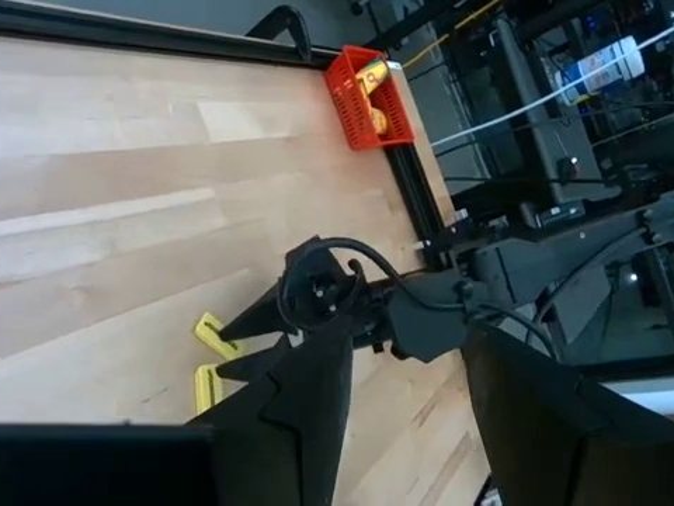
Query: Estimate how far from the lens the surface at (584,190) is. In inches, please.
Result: 43.6
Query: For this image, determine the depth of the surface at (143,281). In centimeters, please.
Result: 41.3
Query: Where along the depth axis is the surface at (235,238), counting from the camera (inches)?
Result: 19.6
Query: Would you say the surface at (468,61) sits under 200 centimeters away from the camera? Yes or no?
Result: No
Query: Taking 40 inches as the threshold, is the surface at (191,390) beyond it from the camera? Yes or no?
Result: No
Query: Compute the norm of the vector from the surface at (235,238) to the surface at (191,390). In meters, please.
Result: 0.163
